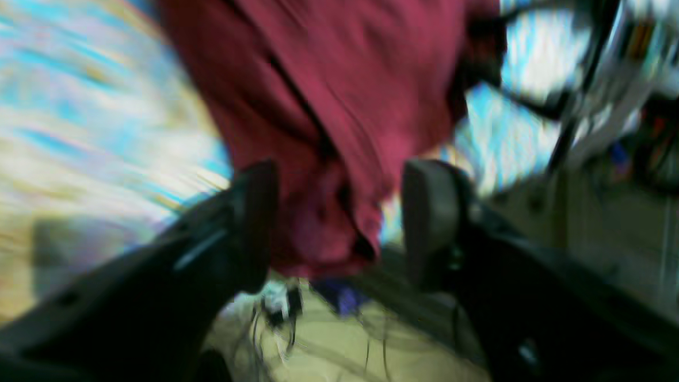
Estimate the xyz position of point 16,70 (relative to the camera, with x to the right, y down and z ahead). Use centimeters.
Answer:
(-13.7, -5.1, 13.6)

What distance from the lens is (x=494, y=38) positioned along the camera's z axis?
27.1cm

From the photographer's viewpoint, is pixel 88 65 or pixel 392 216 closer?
pixel 88 65

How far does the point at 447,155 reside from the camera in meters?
0.293

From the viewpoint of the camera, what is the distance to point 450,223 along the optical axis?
83 millimetres

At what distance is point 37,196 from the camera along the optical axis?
14.4cm

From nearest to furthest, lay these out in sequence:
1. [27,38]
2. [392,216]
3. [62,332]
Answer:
1. [62,332]
2. [27,38]
3. [392,216]

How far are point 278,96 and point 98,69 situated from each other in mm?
86

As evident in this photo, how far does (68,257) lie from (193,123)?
0.289ft

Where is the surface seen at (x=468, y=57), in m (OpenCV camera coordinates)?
(0.111, -0.115, 0.269)

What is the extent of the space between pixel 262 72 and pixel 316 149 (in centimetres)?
5.6

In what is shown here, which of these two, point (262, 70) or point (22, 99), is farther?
point (262, 70)

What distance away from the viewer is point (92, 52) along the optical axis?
149 mm

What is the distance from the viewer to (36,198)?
0.144 m

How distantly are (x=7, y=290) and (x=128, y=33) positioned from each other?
0.427 ft

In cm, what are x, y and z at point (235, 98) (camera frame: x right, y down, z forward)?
(-5.9, -5.3, 18.2)

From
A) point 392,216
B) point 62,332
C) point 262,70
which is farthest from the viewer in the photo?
point 392,216

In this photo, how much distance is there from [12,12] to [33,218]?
8.7 centimetres

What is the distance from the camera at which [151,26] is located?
0.523ft

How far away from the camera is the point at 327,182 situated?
0.212 metres

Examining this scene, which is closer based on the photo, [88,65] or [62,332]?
[62,332]

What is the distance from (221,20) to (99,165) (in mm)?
97

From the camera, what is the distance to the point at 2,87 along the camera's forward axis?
134 mm
